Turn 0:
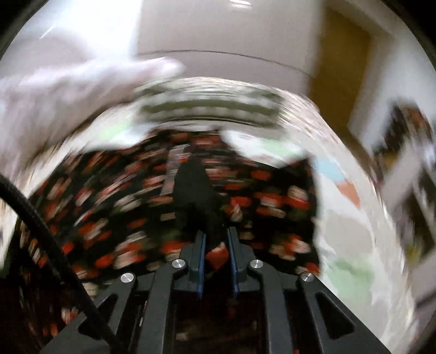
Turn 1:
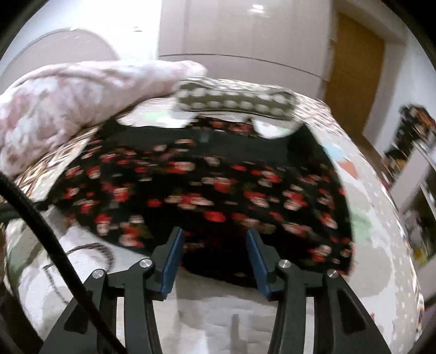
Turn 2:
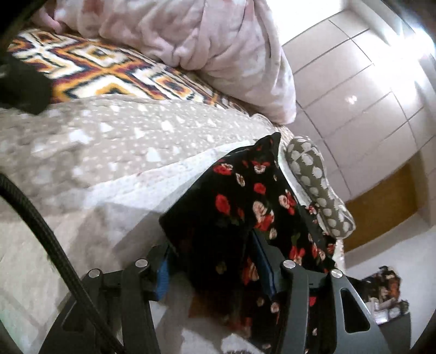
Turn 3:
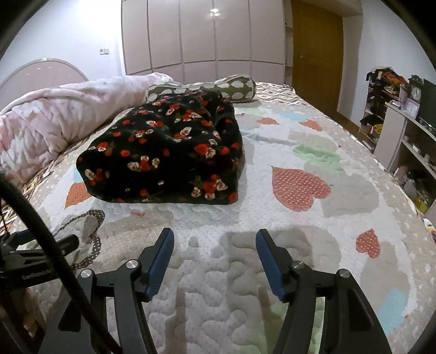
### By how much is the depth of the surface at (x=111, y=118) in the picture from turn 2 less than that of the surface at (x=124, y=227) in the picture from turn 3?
5 cm

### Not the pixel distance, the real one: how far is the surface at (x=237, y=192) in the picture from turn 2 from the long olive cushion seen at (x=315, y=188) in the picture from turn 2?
Approximately 45 cm

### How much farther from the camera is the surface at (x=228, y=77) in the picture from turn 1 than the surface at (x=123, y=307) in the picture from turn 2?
175 cm

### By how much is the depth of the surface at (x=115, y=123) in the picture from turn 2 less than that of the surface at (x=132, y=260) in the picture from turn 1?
4 cm

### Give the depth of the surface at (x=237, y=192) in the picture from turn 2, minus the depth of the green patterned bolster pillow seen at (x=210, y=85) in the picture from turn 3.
-40 cm

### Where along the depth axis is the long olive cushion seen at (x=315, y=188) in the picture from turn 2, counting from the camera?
Approximately 46 cm

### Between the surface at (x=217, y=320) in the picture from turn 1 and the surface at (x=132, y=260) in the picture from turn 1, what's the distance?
Approximately 11 cm

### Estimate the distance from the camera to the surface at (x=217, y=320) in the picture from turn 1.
Approximately 13 cm

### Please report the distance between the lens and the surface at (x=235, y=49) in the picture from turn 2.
Approximately 25 cm

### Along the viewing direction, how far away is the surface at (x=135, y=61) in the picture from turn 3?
Approximately 165 cm

